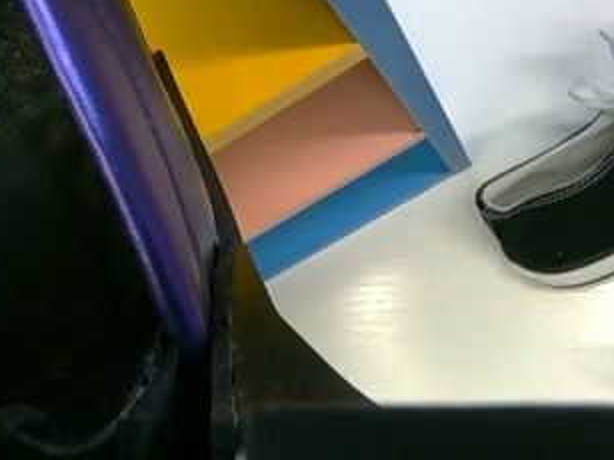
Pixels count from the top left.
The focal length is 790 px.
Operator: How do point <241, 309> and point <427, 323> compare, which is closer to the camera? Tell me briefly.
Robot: From the camera's viewpoint, the closer of point <241, 309> and point <427, 323> is point <241, 309>.
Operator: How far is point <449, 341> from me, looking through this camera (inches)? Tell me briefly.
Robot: From where the picture was taken, point <449, 341> is about 18.4 inches away.
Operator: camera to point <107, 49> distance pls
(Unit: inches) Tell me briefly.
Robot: The camera sees point <107, 49> at a depth of 3.6 inches.
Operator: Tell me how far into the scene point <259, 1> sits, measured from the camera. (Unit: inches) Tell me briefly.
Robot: Point <259, 1> is at a depth of 8.5 inches.
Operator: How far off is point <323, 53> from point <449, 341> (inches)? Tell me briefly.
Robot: In the real scene, point <449, 341> and point <323, 53> are separated by 11.4 inches, point to point.
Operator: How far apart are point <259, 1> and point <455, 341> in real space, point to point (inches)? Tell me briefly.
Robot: The distance of point <259, 1> from point <455, 341> is about 11.6 inches.
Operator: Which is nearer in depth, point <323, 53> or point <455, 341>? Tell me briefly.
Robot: Measured from the camera, the closer of point <323, 53> and point <455, 341> is point <323, 53>.
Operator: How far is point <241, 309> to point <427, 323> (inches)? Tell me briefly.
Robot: In the real scene, point <241, 309> and point <427, 323> are separated by 14.7 inches, point to point.
